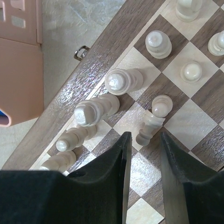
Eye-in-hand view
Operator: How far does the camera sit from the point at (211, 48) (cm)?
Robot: 13.2 centimetres
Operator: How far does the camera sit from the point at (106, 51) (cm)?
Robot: 16.3 centimetres
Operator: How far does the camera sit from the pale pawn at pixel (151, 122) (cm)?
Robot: 14.8 centimetres
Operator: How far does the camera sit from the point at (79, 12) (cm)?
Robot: 18.9 centimetres
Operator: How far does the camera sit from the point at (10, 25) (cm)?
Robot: 16.9 centimetres
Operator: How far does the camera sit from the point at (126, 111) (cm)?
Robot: 16.7 centimetres
